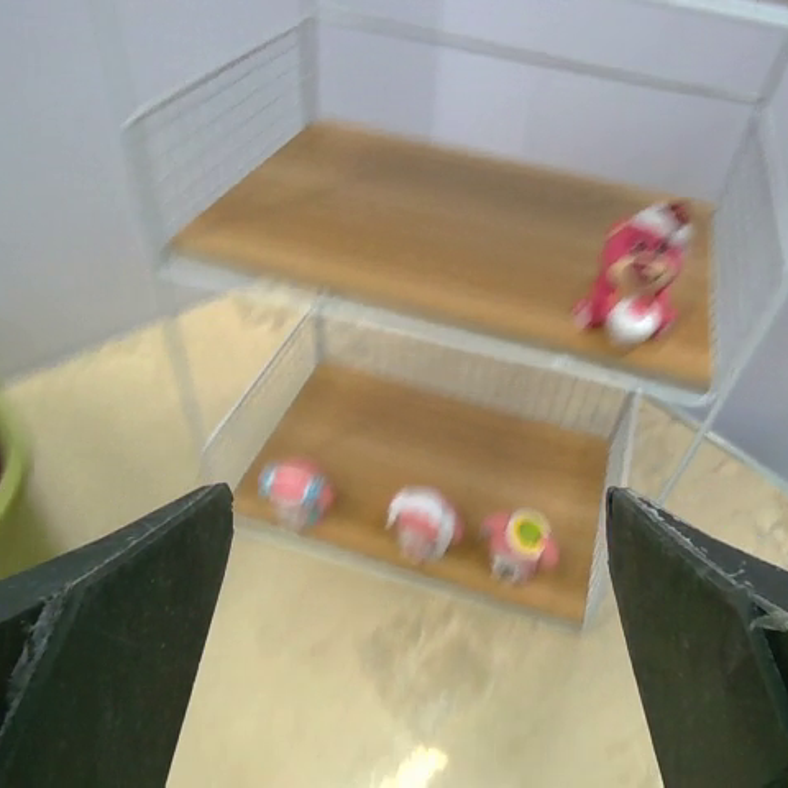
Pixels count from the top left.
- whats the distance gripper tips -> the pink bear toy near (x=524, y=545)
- 31.4 cm
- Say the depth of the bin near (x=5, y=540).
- 32.0 cm
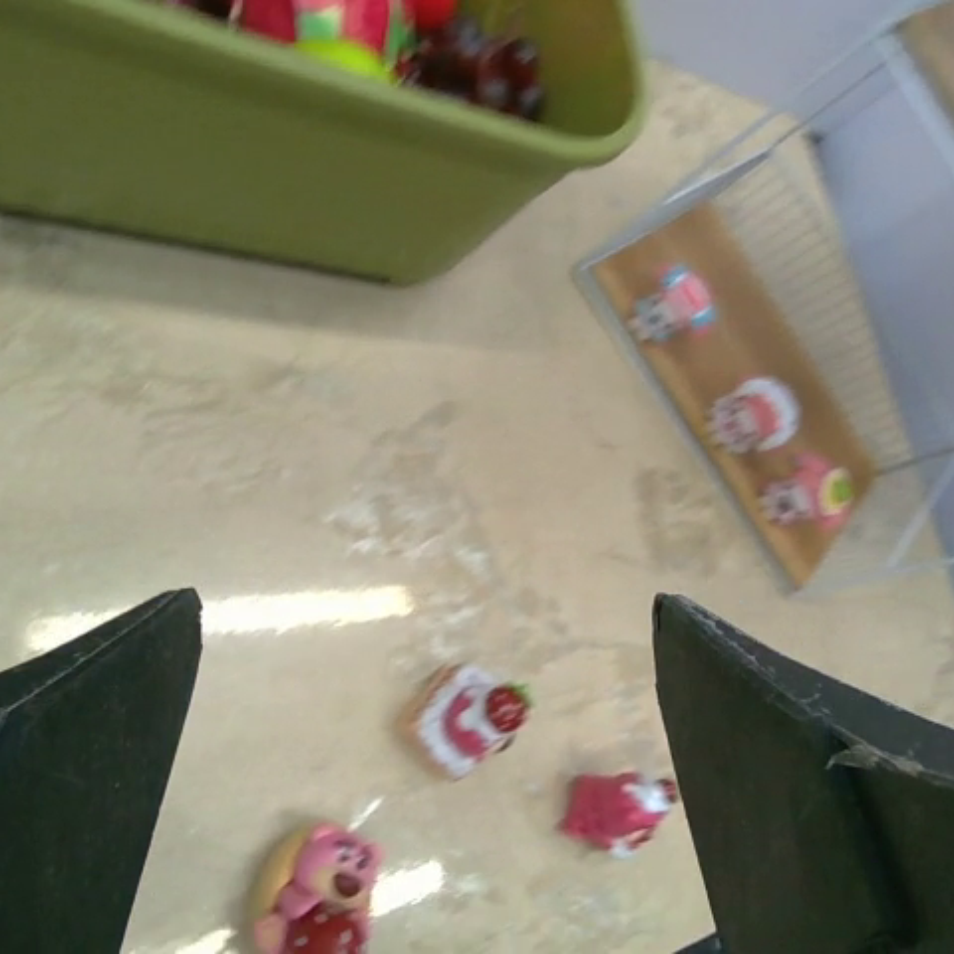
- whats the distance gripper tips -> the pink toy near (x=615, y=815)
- 30.8 cm
